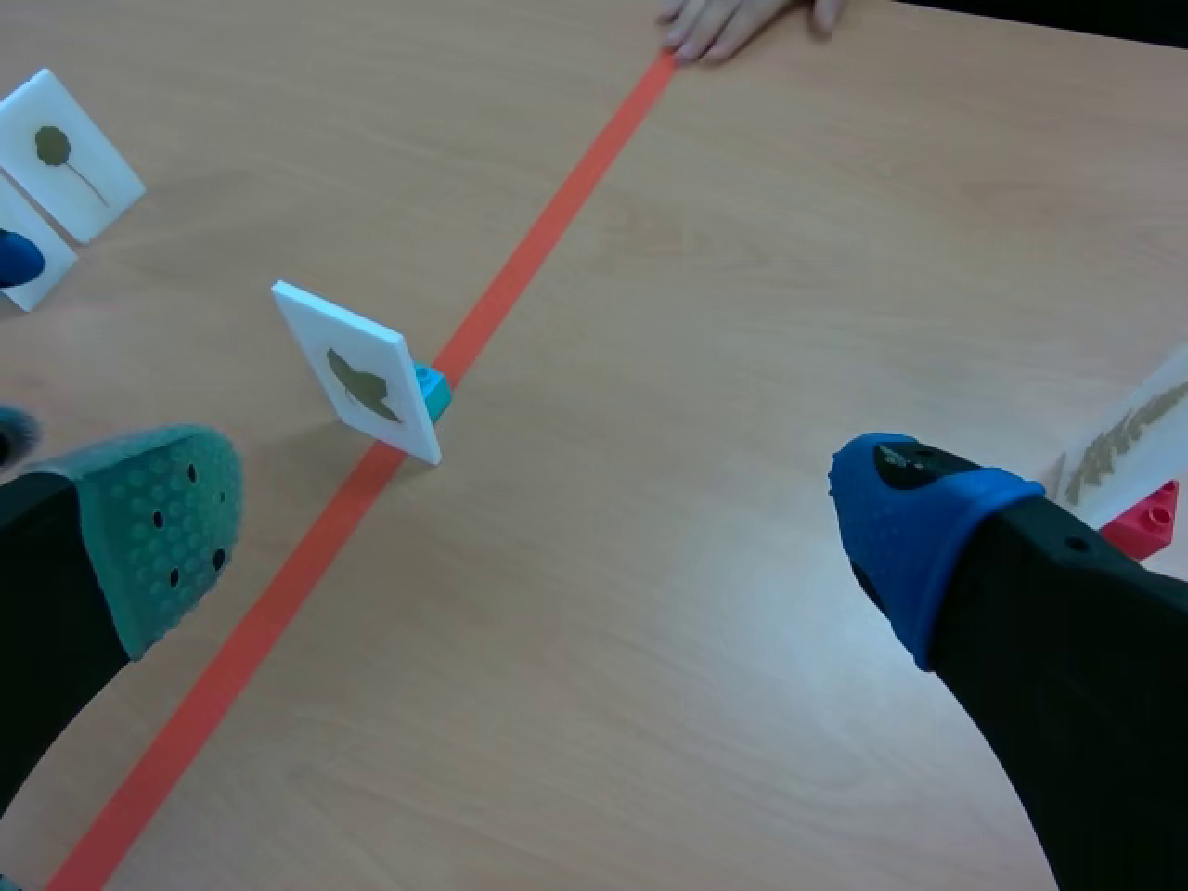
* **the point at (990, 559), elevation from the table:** 229mm
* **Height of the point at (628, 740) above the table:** 0mm
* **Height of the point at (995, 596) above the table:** 227mm
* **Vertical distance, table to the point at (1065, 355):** 0mm
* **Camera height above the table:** 310mm
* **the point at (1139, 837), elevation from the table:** 233mm
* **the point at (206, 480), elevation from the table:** 225mm
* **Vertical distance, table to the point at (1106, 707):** 236mm
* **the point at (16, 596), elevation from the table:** 242mm
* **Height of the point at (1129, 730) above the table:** 238mm
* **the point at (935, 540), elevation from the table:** 223mm
